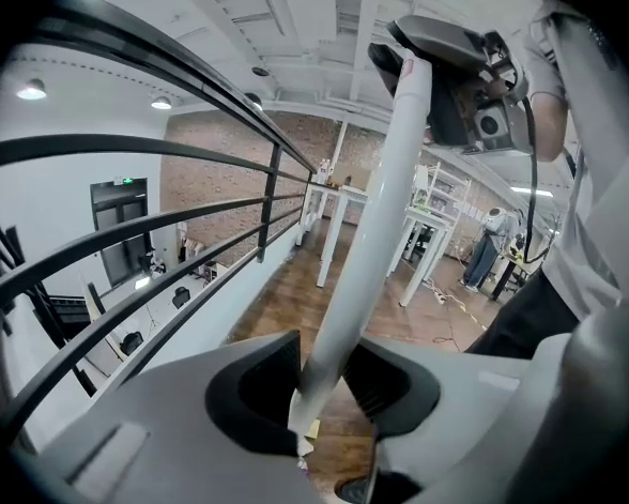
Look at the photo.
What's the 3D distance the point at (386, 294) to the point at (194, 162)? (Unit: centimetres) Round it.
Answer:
roughly 587 cm
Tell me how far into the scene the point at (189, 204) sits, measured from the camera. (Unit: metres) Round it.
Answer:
roughly 4.38 m
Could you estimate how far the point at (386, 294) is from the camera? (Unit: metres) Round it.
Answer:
roughly 1.38 m
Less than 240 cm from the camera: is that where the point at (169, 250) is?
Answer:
no
